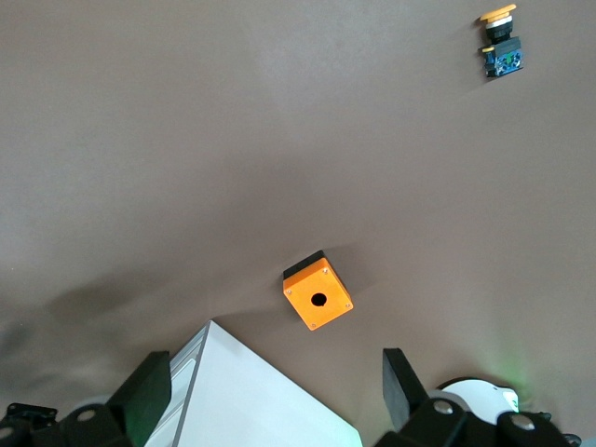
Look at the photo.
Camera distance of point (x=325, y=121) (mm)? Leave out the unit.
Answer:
489
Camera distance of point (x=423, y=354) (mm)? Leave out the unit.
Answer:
619
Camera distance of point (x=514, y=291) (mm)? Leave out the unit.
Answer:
588
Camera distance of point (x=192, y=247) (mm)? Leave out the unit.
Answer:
536
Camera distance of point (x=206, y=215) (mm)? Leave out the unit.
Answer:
522
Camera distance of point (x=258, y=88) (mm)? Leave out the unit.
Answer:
472
